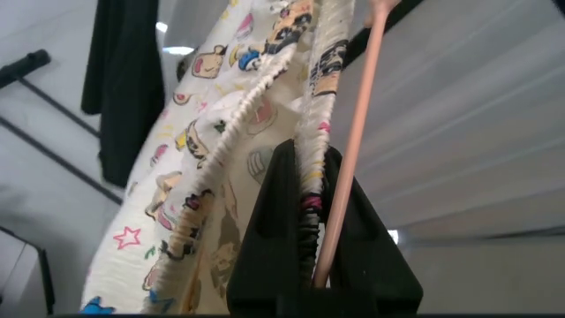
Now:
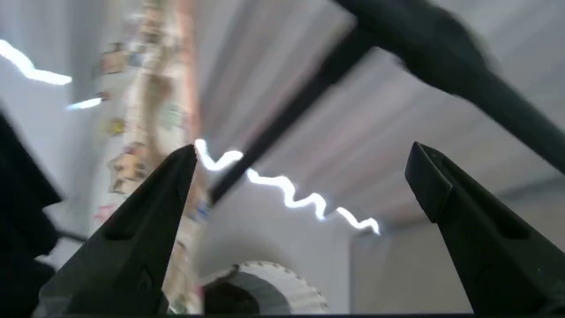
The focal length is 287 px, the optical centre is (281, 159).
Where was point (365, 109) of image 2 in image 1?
[419, 106]
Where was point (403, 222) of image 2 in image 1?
[427, 235]
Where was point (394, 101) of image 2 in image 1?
[449, 103]
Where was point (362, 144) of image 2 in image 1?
[407, 143]
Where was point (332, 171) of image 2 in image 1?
[369, 167]
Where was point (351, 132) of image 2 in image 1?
[399, 129]
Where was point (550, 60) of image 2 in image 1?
out of view
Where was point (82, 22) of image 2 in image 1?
out of view
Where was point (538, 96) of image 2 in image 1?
out of view
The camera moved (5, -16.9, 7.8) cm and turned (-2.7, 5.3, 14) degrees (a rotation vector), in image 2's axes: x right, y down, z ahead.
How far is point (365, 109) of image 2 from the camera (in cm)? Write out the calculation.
In image 1: (419, 106)
Lens distortion: small
Without the rotation = (419, 106) rotated by (2.7, -5.3, -14) degrees = (371, 66)
Shift in y = 66 − 109 = -43 px
Pixels from centre = 66 − 159 = -93 px
Depth = (focal length × move down − pixels from centre × move ahead) / shift = (287 × (-16.9) − (-93) × 7.8) / (-43) = (-4850.3 − (-725.4)) / (-43) = -4124.9 / (-43) = 95.9 cm
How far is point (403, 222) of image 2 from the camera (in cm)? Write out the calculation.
In image 1: (427, 235)
Lens distortion: small
Without the rotation = (427, 235) rotated by (2.7, -5.3, -14) degrees = (406, 186)
Shift in y = 186 − 222 = -36 px
Pixels from centre = 186 − 159 = 27 px
Depth = (focal length × move down − pixels from centre × move ahead) / shift = (287 × (-16.9) − 27 × 7.8) / (-36) = (-4850.3 − 210.6) / (-36) = -5060.9 / (-36) = 140.6 cm
